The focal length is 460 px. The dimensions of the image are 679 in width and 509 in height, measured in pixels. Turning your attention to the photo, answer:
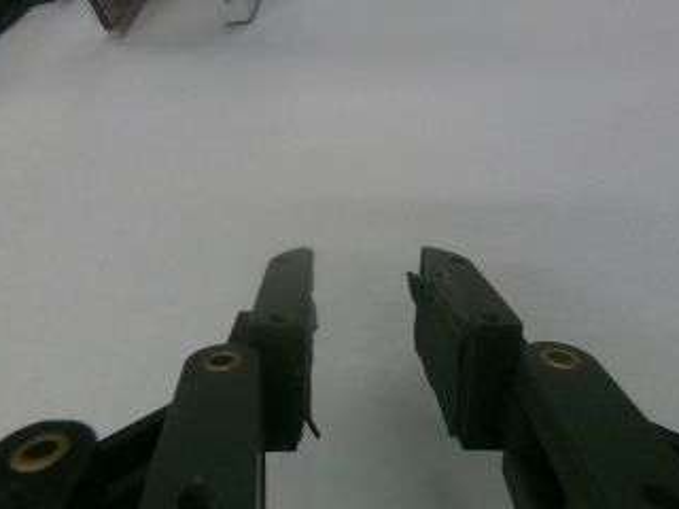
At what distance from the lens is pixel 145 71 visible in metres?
0.24

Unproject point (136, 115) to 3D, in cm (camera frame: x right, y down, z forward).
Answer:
(-9.7, -6.6, 21.6)

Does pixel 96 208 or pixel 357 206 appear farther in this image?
pixel 96 208

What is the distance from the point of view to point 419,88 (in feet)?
0.63

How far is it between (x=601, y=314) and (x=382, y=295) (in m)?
0.06

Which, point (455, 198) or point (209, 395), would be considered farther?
point (455, 198)

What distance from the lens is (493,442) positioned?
0.07 m

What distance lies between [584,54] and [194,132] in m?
0.16

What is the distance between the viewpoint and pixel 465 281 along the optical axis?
8.4cm

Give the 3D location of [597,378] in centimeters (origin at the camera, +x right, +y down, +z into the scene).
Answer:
(3.5, 1.7, 6.4)

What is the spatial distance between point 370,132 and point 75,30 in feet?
0.73

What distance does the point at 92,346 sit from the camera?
0.15m

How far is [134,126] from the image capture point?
0.21 m

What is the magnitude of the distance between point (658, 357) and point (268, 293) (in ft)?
0.33

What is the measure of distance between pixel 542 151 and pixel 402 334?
83 millimetres

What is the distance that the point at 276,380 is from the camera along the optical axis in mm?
74

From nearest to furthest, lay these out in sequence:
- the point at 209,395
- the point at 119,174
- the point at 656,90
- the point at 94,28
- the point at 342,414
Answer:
1. the point at 209,395
2. the point at 342,414
3. the point at 656,90
4. the point at 119,174
5. the point at 94,28

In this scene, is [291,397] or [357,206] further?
[357,206]

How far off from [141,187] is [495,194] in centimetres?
13.7

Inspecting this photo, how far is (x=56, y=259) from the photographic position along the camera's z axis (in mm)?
173

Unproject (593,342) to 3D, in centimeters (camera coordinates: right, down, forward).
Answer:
(6.6, 2.3, 12.3)

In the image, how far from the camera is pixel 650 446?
5.2 centimetres

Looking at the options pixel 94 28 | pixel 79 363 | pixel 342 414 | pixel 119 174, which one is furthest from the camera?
pixel 94 28
